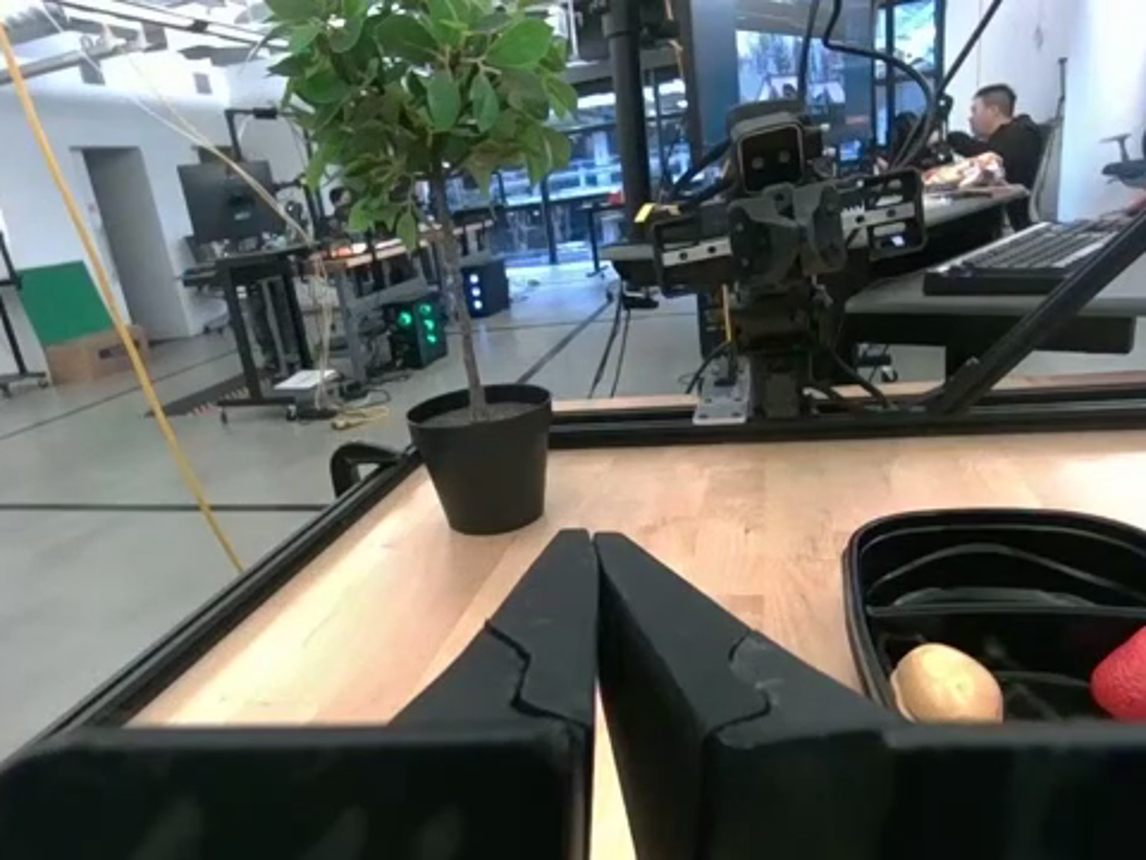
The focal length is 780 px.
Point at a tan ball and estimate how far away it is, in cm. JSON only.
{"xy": [946, 691], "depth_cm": 32.0}
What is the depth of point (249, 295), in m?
5.12
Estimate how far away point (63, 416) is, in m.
5.42
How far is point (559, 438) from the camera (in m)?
0.80
